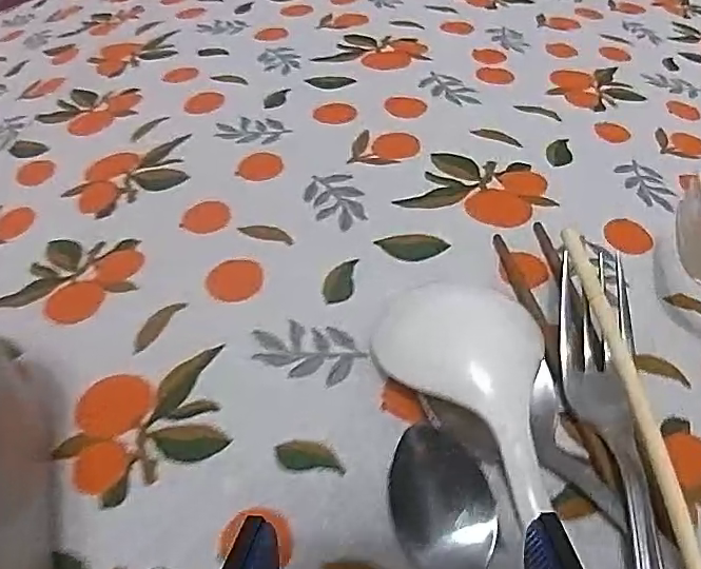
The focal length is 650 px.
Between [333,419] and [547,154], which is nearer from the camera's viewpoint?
[333,419]

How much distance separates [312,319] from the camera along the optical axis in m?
0.225

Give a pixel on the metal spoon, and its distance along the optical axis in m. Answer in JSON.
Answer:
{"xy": [445, 507], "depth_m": 0.173}

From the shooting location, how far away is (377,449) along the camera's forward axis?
18.8 cm

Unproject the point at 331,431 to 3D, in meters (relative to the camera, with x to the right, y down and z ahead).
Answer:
(-0.006, 0.044, 0.193)

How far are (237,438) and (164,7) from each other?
1.206ft

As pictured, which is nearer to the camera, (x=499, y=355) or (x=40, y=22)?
(x=499, y=355)

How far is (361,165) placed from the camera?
285 mm

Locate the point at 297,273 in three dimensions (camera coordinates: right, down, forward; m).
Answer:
(-0.020, -0.004, 0.240)

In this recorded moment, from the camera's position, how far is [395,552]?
0.166 metres

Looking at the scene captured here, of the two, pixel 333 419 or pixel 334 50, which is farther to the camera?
pixel 334 50

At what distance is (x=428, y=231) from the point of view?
25.3cm

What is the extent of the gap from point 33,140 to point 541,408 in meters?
0.291

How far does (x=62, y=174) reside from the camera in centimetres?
29.7

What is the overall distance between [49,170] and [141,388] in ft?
0.510

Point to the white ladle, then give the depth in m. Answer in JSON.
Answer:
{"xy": [471, 357], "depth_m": 0.188}

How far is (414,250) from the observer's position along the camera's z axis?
24.6 cm

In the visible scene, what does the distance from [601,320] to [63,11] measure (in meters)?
0.482

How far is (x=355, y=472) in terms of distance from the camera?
18.3 centimetres
